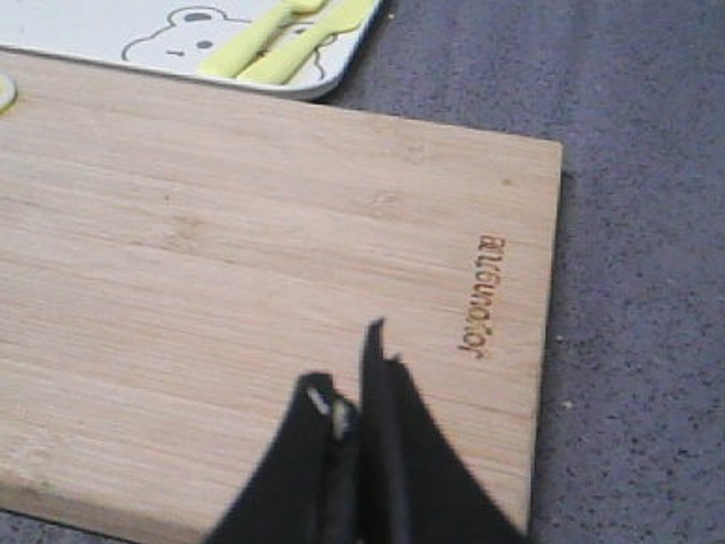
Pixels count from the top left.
- Where along the depth axis is the point at (643, 262), counting from the camera? Measure in cm. Return JSON.
- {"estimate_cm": 39.4}
- What is the depth value of the point at (486, 350)? Measure in cm. Return JSON.
- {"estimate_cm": 32.1}
- Quick one: depth of the point at (324, 400)? Measure in cm. Return JSON.
- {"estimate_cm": 10.4}
